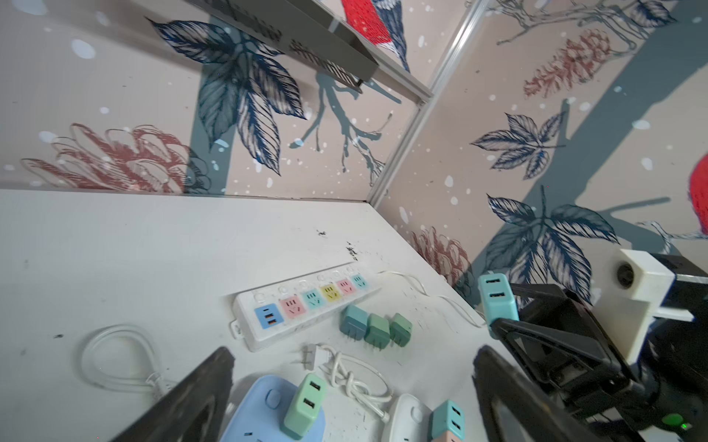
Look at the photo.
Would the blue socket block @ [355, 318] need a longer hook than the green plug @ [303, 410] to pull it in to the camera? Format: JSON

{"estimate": "yes"}

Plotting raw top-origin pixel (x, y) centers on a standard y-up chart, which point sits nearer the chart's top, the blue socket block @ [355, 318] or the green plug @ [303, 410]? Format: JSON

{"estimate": "the green plug"}

